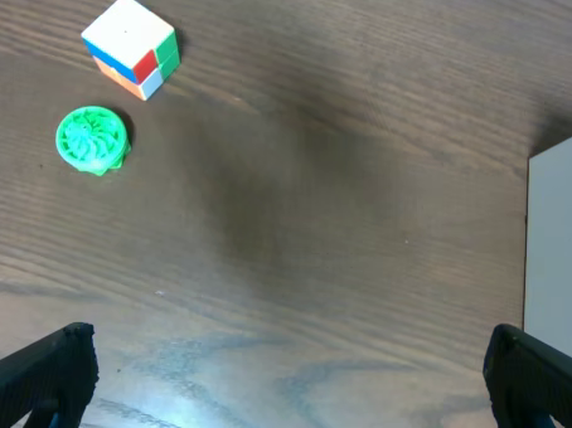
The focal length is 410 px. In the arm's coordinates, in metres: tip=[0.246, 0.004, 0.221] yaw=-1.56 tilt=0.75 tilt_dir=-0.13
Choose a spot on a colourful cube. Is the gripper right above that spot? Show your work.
Colourful cube: pixel (129, 38)
Spot straight below the gripper: (243, 327)
Error right in the picture ≈ -0.097 m
Error up in the picture ≈ 0.212 m
Picture right, in the arm's axes = (cos(yaw), sin(yaw)) = (cos(-1.56), sin(-1.56)) = (0.011, -1.000)
Picture up, in the arm's axes = (-sin(yaw), cos(yaw)) = (1.000, 0.011)
Move = error right × picture right + error up × picture up = -0.097 × (0.011, -1.000) + 0.212 × (1.000, 0.011) = (0.211, 0.099) m
New position = tip + move = (0.246, 0.004) + (0.211, 0.099) = (0.457, 0.103) m
Distance to move = √(0.211² + 0.099²) = 0.233 m
Lined up (within 0.02 m)? 0.233 ≥ 0.02, so no
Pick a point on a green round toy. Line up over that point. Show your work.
Green round toy: pixel (93, 145)
Spot straight below the gripper: (243, 327)
Error right in the picture ≈ -0.121 m
Error up in the picture ≈ 0.134 m
Picture right, in the arm's axes = (cos(yaw), sin(yaw)) = (cos(-1.56), sin(-1.56)) = (0.011, -1.000)
Picture up, in the arm's axes = (-sin(yaw), cos(yaw)) = (1.000, 0.011)
Move = error right × picture right + error up × picture up = -0.121 × (0.011, -1.000) + 0.134 × (1.000, 0.011) = (0.133, 0.122) m
New position = tip + move = (0.246, 0.004) + (0.133, 0.122) = (0.379, 0.126) m
Distance to move = √(0.133² + 0.122²) = 0.180 m
Already lined up (within 0.02 m)? 0.180 ≥ 0.02, so no
